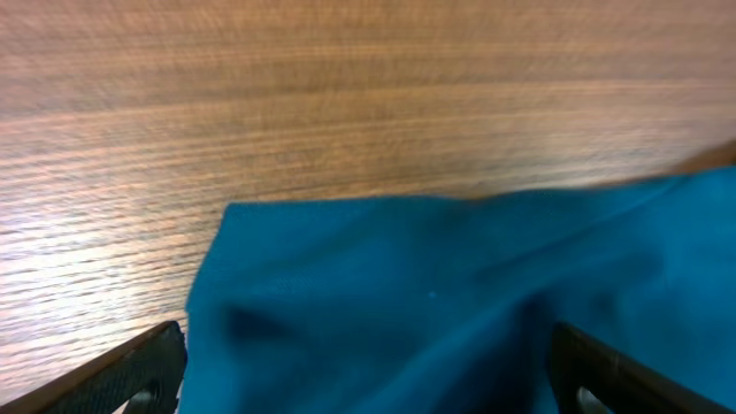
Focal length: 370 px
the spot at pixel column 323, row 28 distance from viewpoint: 15 centimeters
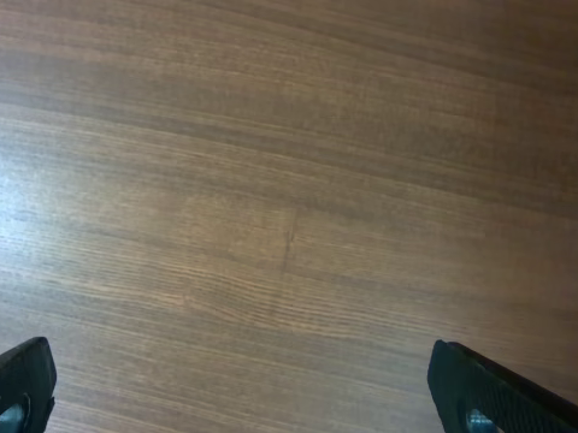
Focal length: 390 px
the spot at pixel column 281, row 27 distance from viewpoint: 37 centimeters
